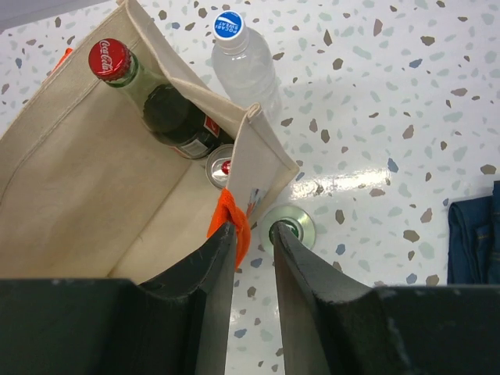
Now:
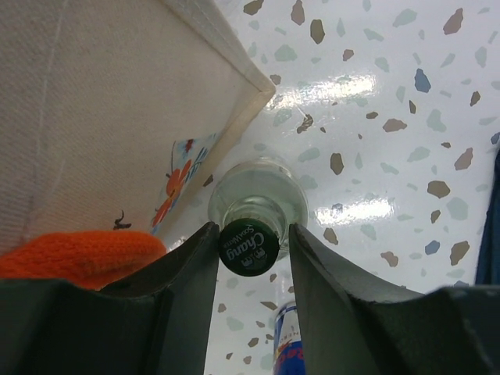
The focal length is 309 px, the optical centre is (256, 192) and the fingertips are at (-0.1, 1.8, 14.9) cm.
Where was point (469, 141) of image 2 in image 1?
[428, 203]
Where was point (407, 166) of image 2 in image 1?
[388, 219]
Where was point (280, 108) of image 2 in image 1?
[302, 180]
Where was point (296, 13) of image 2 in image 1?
[312, 126]
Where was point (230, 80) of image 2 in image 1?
[273, 162]
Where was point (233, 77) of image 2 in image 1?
[275, 161]
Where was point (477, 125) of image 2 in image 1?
[432, 193]
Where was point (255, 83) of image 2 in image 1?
[287, 165]
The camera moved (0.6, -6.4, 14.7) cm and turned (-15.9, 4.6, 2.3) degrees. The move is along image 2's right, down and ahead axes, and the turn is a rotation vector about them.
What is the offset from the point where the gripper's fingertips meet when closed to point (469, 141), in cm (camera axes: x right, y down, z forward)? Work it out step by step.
Match in image 1: (428, 203)
Lens distortion: small
Without the rotation = (428, 203) rotated by (15.9, -4.6, -2.3) degrees = (400, 111)
Disparity in x = 400 − 469 = -69 px
Pixels from centre = 400 − 256 = 144 px
Depth = (focal length × move right − pixels from centre × move ahead) ÷ disparity = (309 × 0.6 − 144 × 14.7) ÷ (-69) = (185.4 − 2116.8) ÷ (-69) = -1931.4 ÷ (-69) = 28.0 cm
Right of the camera ≈ 19.6 cm
Down from the camera ≈ -4.7 cm
From the fingertips = (right, down, depth) − fingertips = (19.6, -4.7, 28.0) − (-0.1, 1.8, 14.9) = (19.7, -6.5, 13.1) cm
Between the fingers? no
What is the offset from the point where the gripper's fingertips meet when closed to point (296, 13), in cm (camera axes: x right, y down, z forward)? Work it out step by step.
Match in image 1: (312, 126)
Lens distortion: small, but the parallax is too slight for a reliable depth
Depth ≈ 27.0 cm
Right of the camera ≈ 3.6 cm
Down from the camera ≈ -15.8 cm
From the fingertips = (right, down, depth) − fingertips = (3.6, -15.8, 27.0) − (-0.1, 1.8, 14.9) = (3.7, -17.6, 12.1) cm
Between the fingers? no
